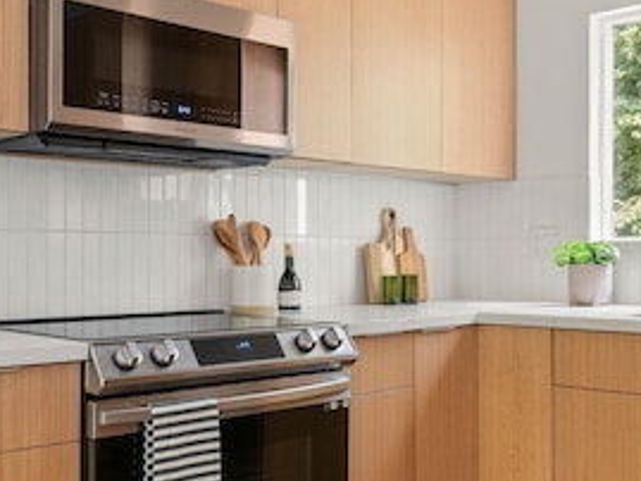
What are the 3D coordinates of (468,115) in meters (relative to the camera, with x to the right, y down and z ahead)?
(0.55, -0.46, 3.48)

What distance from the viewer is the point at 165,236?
2957 mm

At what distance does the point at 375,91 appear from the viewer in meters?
3.14

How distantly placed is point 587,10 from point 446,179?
2.72 ft

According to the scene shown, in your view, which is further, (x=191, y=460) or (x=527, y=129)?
(x=527, y=129)

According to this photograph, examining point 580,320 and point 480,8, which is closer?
point 580,320

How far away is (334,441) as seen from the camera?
2.53 meters

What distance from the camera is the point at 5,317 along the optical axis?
2.64 meters

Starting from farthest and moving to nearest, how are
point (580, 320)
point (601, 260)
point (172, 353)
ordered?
point (601, 260) > point (580, 320) > point (172, 353)

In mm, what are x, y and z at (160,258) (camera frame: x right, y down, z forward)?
(-476, 56, 2945)

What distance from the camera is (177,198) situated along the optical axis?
118 inches

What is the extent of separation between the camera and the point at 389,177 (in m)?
3.59

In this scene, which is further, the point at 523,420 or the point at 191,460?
the point at 523,420

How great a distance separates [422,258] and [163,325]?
55.0 inches

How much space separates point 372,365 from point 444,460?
0.43m

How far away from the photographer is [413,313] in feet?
9.79

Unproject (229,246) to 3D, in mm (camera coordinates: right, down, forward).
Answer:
(-281, 21, 3060)

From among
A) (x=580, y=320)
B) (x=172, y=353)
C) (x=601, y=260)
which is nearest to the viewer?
(x=172, y=353)

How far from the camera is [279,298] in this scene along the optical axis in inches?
124

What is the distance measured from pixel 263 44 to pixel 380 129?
0.60 metres

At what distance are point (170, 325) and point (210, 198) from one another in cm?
64

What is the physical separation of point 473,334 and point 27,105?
1.48 metres

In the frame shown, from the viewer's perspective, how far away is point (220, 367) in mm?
2251
